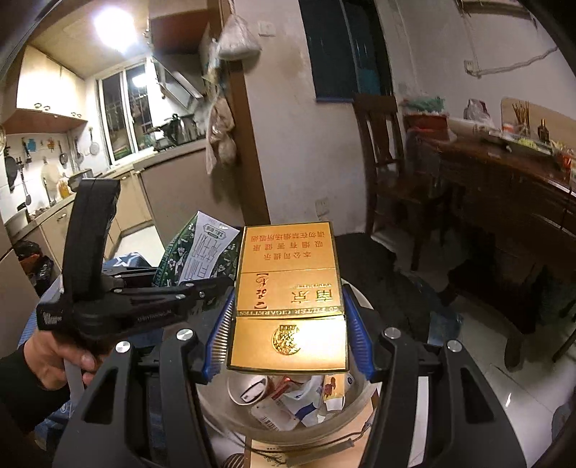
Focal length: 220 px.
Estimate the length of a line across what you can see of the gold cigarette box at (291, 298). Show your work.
True span ≈ 5.1 cm
Endpoints: (236, 301), (342, 297)
Span in pixels = √((342 − 236)² + (301 − 297)²) = 106 px
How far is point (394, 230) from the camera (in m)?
1.43
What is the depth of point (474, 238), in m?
0.99
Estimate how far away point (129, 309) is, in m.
0.10
